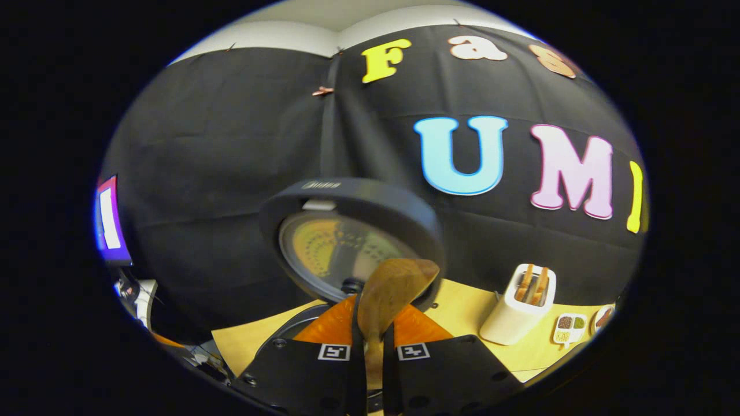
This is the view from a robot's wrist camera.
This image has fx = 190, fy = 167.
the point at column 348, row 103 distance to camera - 28 in
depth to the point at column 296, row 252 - 10 in
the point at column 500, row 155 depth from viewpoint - 19 in
